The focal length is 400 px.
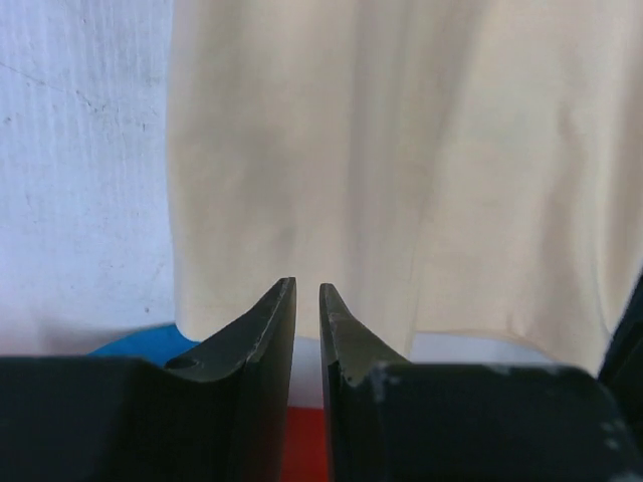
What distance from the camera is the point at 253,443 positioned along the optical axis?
0.237 ft

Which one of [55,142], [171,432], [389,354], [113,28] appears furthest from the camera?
[55,142]

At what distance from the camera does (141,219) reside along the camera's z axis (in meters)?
0.200

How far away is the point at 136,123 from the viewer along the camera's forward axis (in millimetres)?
178

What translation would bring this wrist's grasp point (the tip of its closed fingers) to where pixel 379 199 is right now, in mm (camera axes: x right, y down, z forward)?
(35, -40, 47)

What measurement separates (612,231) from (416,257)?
0.344 ft

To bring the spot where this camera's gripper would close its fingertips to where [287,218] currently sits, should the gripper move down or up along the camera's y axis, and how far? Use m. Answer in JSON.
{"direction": "up", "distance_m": 0.031}

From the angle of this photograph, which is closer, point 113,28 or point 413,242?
point 113,28

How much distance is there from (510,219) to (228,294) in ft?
0.511

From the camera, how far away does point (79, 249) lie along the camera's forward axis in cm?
20.7

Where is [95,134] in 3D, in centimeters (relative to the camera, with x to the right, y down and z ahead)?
(-10.3, -5.1, 18.0)

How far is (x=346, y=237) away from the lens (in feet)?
0.675

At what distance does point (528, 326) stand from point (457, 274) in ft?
0.207

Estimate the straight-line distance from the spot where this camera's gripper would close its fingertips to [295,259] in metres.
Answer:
0.063

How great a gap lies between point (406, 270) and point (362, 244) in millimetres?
30

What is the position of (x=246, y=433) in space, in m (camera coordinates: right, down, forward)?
(-0.012, 0.031, 0.066)

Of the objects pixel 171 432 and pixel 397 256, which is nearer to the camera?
pixel 171 432

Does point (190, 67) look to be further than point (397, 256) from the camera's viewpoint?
No

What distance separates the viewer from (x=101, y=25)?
160 millimetres

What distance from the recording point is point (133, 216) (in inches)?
7.83

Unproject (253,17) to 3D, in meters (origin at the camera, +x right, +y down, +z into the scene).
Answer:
(-0.027, -0.093, 0.160)

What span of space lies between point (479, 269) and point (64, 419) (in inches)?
8.40

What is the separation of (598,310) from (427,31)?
18.9cm

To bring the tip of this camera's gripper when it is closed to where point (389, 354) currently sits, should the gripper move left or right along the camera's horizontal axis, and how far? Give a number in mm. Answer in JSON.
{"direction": "right", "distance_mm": 19}

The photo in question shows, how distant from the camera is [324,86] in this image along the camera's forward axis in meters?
0.172

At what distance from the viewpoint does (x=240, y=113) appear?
17.7 centimetres

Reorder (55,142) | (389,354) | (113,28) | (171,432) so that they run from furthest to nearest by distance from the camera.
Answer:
1. (55,142)
2. (113,28)
3. (389,354)
4. (171,432)
